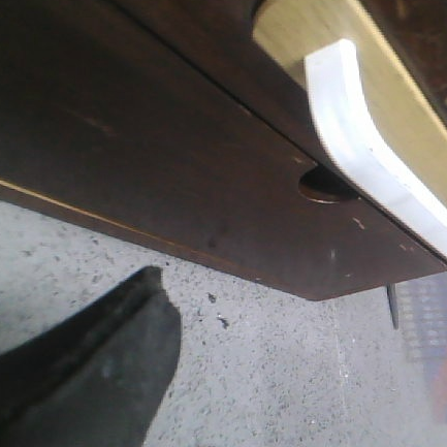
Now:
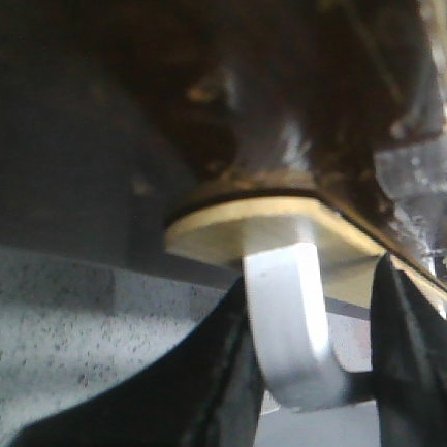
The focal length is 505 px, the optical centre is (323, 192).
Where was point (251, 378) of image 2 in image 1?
on the gripper
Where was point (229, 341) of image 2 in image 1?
on the gripper
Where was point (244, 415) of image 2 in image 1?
on the gripper
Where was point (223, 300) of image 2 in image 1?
on the gripper
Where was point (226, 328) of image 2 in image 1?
on the gripper
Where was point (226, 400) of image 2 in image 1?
on the gripper
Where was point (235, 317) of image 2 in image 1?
on the gripper
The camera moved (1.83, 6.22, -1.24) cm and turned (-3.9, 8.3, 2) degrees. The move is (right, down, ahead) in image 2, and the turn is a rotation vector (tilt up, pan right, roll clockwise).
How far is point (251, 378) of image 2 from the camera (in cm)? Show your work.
Match in image 1: it moves with the camera, so can't triangulate
Depth by eye ≈ 9.9 cm
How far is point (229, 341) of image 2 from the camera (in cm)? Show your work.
Match in image 1: it moves with the camera, so can't triangulate
Depth by eye ≈ 8.7 cm
